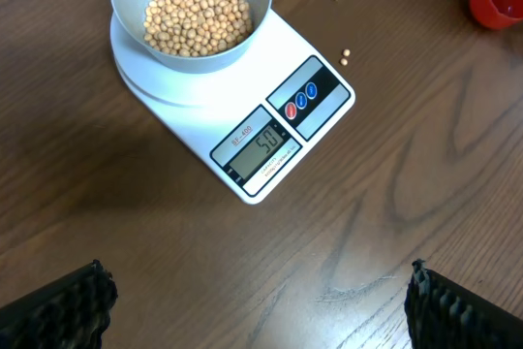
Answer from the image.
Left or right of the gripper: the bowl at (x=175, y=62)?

Left.

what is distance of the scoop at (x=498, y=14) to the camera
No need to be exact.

That's 324 mm.

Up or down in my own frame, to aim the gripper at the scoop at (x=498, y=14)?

Shift up.

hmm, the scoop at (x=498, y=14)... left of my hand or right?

Going by the photo, right.

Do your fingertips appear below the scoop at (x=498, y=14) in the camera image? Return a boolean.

True.

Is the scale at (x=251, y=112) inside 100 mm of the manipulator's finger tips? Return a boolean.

False

